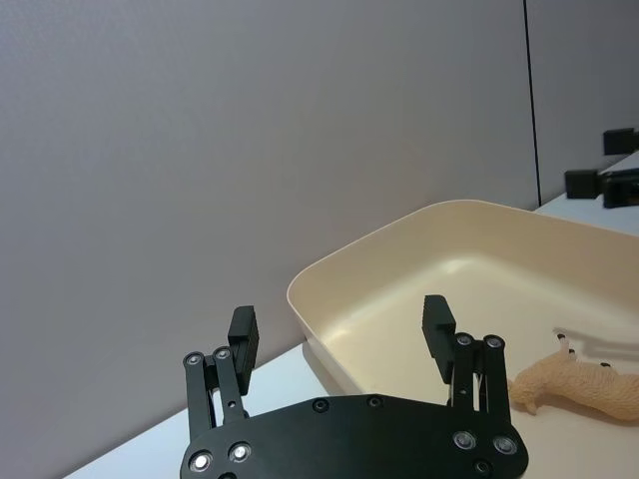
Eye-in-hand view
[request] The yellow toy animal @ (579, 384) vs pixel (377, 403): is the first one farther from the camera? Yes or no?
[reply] yes
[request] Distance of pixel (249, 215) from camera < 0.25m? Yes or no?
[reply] no
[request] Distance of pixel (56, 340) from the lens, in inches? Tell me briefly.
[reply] The distance from the camera to pixel (56, 340) is 12.4in.
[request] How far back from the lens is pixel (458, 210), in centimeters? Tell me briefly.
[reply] The range from the camera to pixel (458, 210) is 45.0cm.
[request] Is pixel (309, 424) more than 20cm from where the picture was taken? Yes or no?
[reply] no
